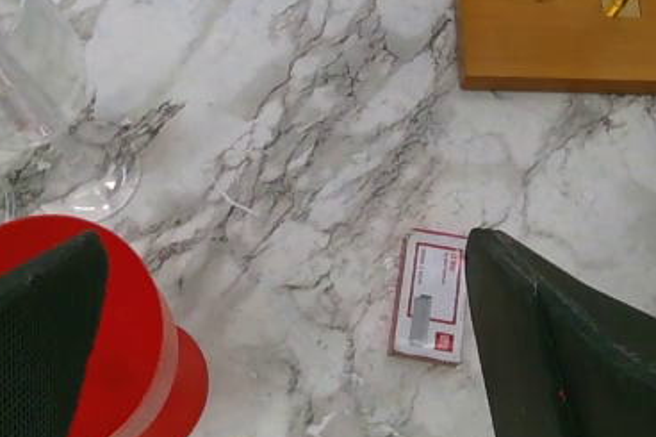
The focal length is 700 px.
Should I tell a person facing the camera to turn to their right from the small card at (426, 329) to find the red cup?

Yes

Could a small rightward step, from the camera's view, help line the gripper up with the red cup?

No

